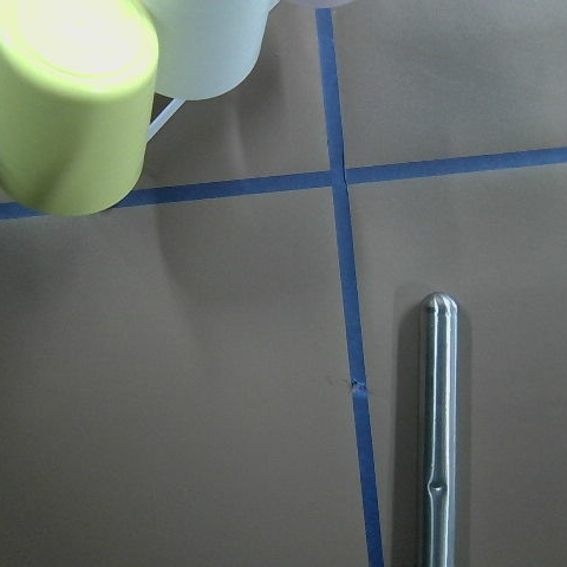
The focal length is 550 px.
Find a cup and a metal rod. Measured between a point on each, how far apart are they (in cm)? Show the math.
Cup: at (69, 65), depth ≈ 18.5 cm
Metal rod: at (438, 307), depth ≈ 33.2 cm
Gap in the image plane ≈ 18.8 cm
Depth gap = 33.2 − 18.5 = 14.7 cm
Straight-line distance = √(gap in the image plane² + depth gap²) = √(18.8² + 14.7²) = 23.9 cm
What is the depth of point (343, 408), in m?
0.351
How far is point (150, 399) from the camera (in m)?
0.348
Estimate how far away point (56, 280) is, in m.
0.342
